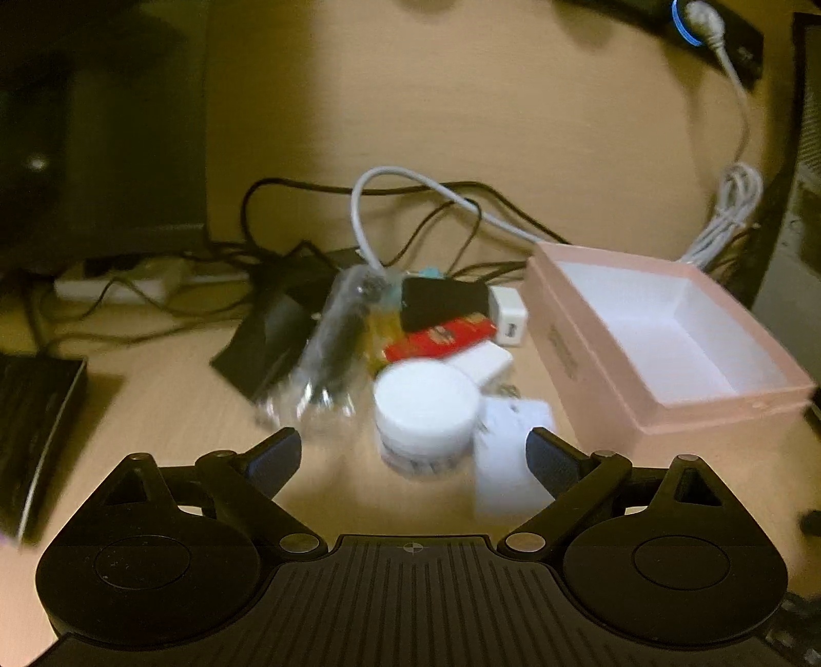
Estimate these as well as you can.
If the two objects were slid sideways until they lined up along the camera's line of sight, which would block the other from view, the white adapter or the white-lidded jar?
the white-lidded jar
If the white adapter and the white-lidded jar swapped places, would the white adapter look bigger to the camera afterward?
yes
